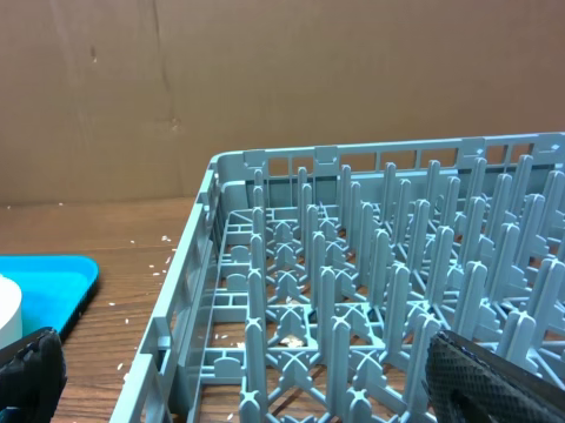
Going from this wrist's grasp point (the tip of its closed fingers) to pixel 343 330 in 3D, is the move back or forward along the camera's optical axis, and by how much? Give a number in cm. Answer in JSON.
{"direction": "forward", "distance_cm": 12.3}

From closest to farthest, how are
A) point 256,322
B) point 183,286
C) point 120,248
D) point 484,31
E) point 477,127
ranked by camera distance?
point 256,322, point 183,286, point 120,248, point 484,31, point 477,127

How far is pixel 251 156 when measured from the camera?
491mm

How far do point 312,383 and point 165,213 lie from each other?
1.274 ft

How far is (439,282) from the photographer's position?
31.9cm

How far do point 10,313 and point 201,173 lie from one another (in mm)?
365

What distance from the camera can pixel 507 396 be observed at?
0.072m

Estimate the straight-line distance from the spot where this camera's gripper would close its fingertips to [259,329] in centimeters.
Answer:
12.2

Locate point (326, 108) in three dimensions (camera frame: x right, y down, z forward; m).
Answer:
(0.063, -0.152, 0.571)

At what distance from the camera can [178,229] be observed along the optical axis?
1.721 ft

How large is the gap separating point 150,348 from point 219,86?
433 mm

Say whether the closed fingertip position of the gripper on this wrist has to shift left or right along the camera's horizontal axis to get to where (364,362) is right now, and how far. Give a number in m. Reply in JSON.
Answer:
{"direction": "right", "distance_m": 0.064}

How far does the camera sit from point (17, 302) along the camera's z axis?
298 mm

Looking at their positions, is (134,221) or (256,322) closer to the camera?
(256,322)

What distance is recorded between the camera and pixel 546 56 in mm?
555

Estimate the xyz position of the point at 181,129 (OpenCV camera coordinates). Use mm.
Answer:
(-156, -126, 575)

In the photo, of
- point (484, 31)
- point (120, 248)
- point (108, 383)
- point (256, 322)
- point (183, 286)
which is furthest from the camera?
point (484, 31)

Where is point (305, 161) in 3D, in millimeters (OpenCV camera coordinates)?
(29, -66, 511)

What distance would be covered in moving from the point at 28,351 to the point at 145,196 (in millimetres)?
579

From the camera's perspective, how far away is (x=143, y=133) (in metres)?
0.575

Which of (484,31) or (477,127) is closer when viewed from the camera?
(484,31)

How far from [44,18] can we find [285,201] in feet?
1.380

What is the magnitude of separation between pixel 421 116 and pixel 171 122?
37.4cm

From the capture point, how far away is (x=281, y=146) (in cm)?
59.5

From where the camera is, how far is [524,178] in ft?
1.505

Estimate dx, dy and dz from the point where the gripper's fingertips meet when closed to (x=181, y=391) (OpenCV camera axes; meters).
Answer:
(-0.053, 0.079, 0.139)
